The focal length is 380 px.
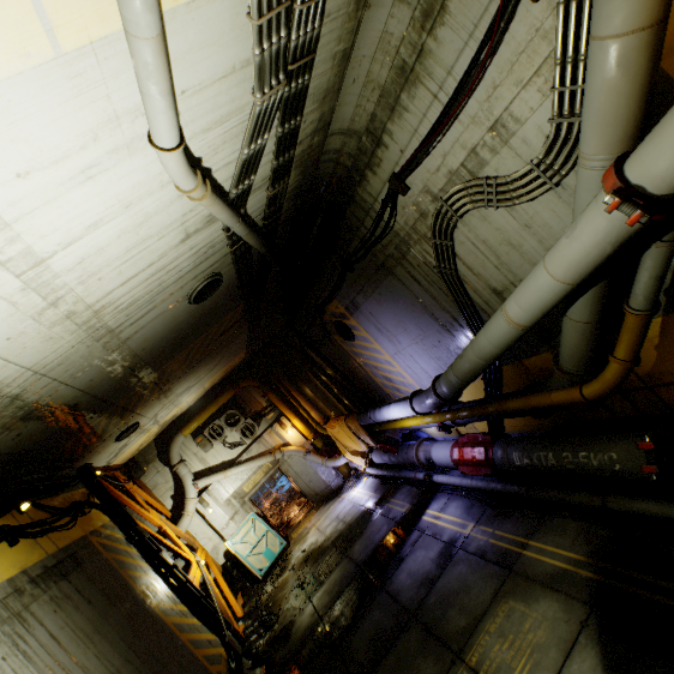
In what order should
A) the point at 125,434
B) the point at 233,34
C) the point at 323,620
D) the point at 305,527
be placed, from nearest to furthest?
the point at 233,34, the point at 323,620, the point at 125,434, the point at 305,527

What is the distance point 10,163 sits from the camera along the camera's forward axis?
279 cm

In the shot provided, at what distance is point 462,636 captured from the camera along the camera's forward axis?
229 inches

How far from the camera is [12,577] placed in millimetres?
5216

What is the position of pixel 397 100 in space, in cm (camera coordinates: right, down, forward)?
(85, -336, 560)

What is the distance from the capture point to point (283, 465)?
679 inches

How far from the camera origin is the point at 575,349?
17.5 feet

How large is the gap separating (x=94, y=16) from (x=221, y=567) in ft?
56.9

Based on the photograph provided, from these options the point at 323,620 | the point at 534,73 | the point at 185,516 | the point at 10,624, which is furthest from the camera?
the point at 185,516

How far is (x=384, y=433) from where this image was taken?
12.4m

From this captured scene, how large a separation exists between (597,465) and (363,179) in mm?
6003

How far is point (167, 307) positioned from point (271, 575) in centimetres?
1209

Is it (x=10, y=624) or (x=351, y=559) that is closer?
(x=10, y=624)

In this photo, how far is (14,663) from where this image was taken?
13.8ft

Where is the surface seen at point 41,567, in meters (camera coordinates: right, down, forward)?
(-4.76, 3.72, 5.89)

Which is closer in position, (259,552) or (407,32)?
(407,32)

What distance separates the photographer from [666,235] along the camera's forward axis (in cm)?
395

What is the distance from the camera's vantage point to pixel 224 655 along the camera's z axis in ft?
29.5

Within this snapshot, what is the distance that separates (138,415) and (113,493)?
2957mm

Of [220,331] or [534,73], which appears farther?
[220,331]

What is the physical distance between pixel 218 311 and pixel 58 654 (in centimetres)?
658

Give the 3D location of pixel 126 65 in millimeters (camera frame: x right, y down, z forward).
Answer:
(-1602, -2053, 2918)

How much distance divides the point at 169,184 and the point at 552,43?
13.9 ft
